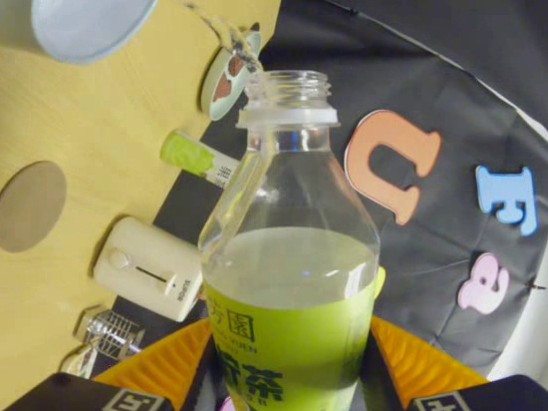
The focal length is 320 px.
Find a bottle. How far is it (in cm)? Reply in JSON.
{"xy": [288, 243], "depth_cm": 9.1}
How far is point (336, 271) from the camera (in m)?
0.090
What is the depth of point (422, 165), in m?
0.871
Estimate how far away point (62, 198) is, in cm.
33.1
